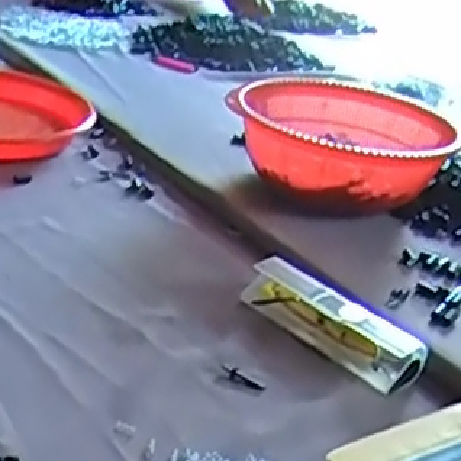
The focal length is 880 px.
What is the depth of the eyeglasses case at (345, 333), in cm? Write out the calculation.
Edges: (252, 267), (422, 373)
Real span ≈ 16.0 cm
Span in the image = √((422 - 252)² + (373 - 267)²) = 200 px
Depth = focal length × real span / span in the image = 880 × 16.0 / 200 = 70.4 cm
